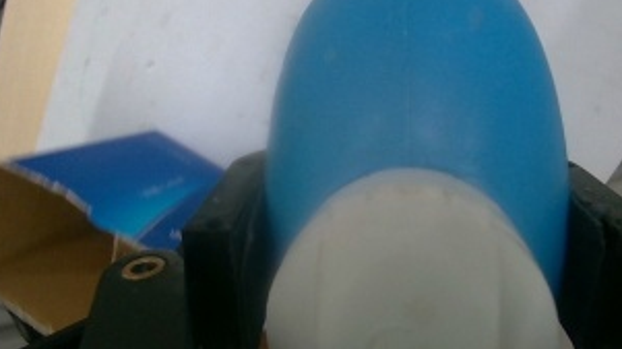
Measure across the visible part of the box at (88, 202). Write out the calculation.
Physical span ≈ 15.5 cm
Edge pixels: (19, 315), (128, 137)
Span in the image = √((128 − 19)² + (315 − 137)²) = 209 px
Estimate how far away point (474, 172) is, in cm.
7.4
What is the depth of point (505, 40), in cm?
8.3
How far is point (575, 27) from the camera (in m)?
0.349
